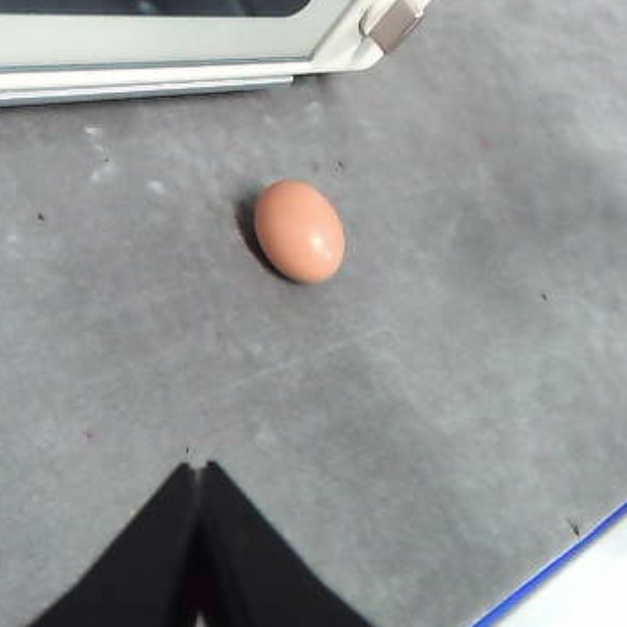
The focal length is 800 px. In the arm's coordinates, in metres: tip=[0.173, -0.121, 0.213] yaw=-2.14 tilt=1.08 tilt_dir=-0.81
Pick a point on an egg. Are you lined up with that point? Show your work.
Egg: pixel (302, 231)
Going straight down, the gripper lands: below the picture
Offset right in the picture ≈ 0.131 m
Offset up in the picture ≈ 0.239 m
Picture right, in the arm's axes = (cos(yaw), sin(yaw)) = (cos(-2.14), sin(-2.14)) = (-0.539, -0.842)
Picture up, in the arm's axes = (-sin(yaw), cos(yaw)) = (0.842, -0.539)
Move = offset right × picture right + offset up × picture up = 0.131 × (-0.539, -0.842) + 0.239 × (0.842, -0.539) = (0.131, -0.239) m
Goal = tip + move = (0.173, -0.121) + (0.131, -0.239) = (0.304, -0.360) m
Distance to move = √(0.131² + (-0.239)²) = 0.273 m
Lined up (within 0.02 m)? 0.273 ≥ 0.02, so no
